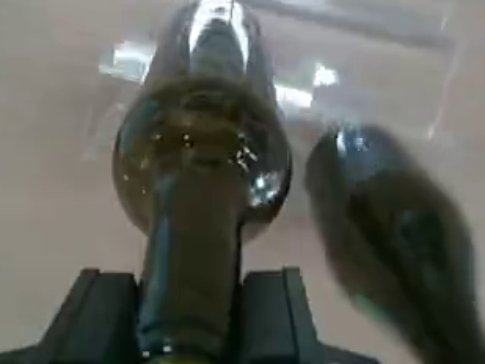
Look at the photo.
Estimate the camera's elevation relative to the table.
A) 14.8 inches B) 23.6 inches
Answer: B) 23.6 inches
